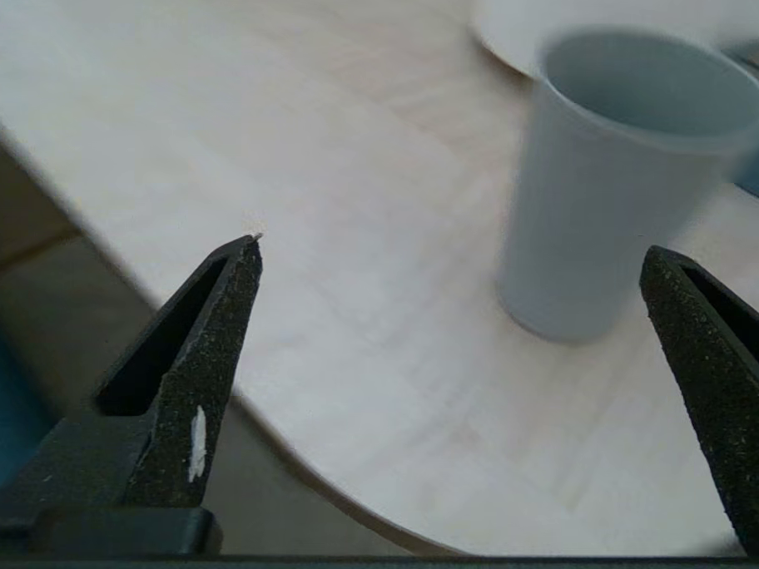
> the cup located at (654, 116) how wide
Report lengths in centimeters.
~6.7 centimeters
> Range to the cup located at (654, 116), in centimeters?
~21.8 centimeters
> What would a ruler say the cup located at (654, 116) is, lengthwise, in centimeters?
~12.3 centimeters
